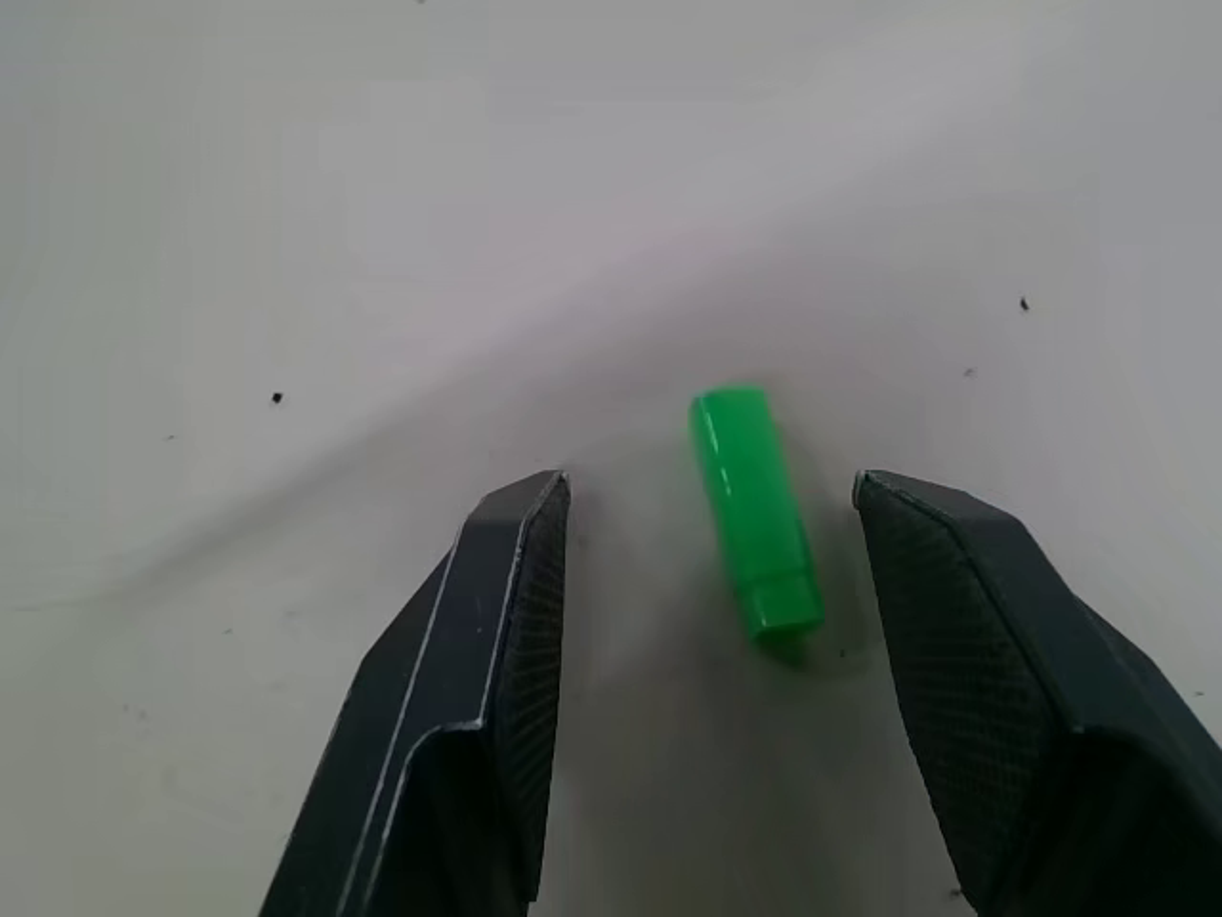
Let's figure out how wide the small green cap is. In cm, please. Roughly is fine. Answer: 1
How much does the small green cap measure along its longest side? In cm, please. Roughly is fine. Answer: 3
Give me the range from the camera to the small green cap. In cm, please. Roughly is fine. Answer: 10
